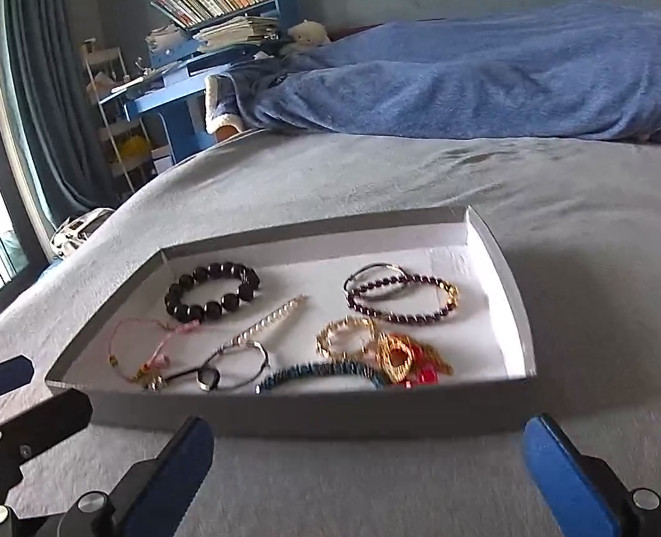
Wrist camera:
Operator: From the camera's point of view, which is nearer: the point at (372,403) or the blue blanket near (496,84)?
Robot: The point at (372,403) is the nearer one.
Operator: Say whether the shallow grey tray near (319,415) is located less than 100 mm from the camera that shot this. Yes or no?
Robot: no
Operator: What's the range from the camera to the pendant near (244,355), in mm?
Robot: Close to 244 mm.
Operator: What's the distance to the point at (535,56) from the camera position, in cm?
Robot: Depth: 76.1 cm.
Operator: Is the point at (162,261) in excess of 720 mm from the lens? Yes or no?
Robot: no
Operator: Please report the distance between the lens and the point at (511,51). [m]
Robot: Approximately 0.800 m.
